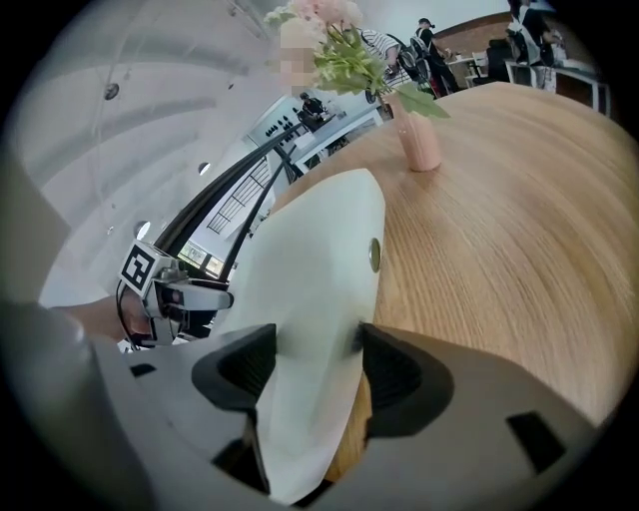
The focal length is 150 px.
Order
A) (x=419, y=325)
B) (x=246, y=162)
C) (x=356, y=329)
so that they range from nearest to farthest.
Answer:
(x=356, y=329) < (x=419, y=325) < (x=246, y=162)

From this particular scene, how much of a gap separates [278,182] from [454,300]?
4.598m

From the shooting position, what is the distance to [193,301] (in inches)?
6.49

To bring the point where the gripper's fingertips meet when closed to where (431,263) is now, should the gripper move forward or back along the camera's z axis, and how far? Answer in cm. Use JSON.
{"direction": "forward", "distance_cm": 2.5}

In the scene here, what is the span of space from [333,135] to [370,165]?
94.7 centimetres

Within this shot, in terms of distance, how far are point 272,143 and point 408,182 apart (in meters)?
1.430

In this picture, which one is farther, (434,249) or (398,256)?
(398,256)

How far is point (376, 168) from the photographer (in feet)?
0.956

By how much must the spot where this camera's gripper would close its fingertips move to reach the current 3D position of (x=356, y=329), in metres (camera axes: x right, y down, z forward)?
(0.029, -0.006, -0.024)

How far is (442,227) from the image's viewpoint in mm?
140

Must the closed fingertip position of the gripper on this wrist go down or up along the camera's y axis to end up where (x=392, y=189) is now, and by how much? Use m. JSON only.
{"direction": "up", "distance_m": 0.158}

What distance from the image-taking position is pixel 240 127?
4048 millimetres

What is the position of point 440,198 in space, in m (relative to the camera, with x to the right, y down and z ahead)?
(0.158, -0.070, 0.159)

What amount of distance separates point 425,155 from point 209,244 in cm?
898.0

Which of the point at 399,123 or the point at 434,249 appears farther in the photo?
the point at 399,123

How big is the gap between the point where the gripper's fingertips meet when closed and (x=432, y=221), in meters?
0.174

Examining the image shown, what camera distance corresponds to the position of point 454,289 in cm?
10.5

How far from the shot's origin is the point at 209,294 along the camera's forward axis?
18.0 centimetres

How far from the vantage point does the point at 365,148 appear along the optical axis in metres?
0.392

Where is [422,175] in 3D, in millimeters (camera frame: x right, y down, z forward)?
(165, -123, 198)

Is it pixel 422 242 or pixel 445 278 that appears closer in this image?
pixel 445 278

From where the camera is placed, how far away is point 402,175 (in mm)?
228

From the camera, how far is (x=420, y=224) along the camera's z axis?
161 mm

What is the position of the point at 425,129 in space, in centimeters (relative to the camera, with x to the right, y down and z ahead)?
(14.7, -17.1, 14.7)

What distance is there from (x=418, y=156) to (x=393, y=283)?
0.198 m

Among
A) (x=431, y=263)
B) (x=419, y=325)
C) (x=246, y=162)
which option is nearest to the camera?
(x=419, y=325)

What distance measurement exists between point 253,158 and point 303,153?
0.464 m
